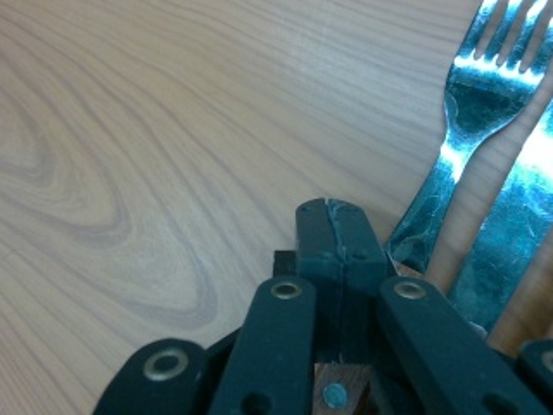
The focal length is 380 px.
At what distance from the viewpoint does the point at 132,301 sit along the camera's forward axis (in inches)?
5.22

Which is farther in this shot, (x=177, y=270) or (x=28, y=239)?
(x=28, y=239)

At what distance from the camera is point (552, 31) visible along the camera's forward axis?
102 mm

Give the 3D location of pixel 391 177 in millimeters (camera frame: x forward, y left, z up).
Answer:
(110, -34, 9)

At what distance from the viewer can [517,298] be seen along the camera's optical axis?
0.306 ft

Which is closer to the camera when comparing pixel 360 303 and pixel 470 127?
pixel 360 303

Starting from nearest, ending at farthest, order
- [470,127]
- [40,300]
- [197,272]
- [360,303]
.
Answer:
[360,303] < [470,127] < [197,272] < [40,300]

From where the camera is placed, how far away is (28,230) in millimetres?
156

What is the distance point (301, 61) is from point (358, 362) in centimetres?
9.7

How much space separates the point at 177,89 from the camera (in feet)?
0.47

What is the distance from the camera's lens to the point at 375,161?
0.11 meters

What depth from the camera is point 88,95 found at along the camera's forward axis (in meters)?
0.16

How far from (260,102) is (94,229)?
0.08 m

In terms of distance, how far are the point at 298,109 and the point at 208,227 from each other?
0.163 feet

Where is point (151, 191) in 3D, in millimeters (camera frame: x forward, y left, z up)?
(139, 45, 6)

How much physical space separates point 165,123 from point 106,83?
3.7 cm

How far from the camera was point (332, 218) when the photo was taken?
3.45 inches

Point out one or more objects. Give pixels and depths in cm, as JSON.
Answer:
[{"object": "serrated knife", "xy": [552, 154], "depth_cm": 9.5}, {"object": "silver fork", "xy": [470, 113], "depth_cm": 10.6}]
